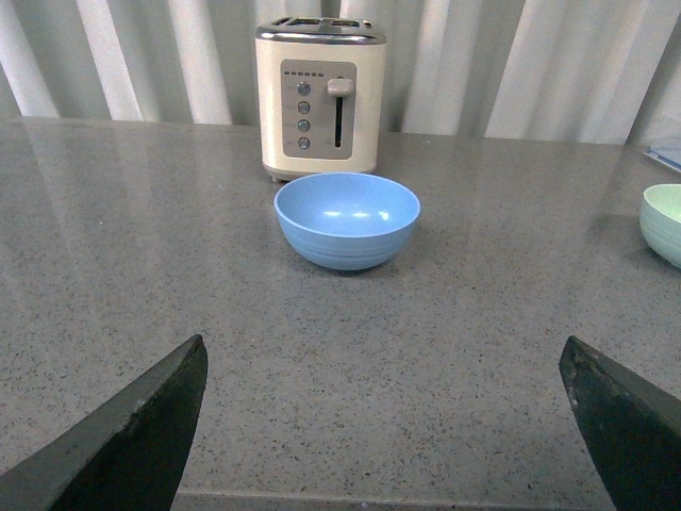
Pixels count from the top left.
The forward offset of the blue bowl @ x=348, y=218 from the gripper's fingertips along the tool axis is 0.339 m.
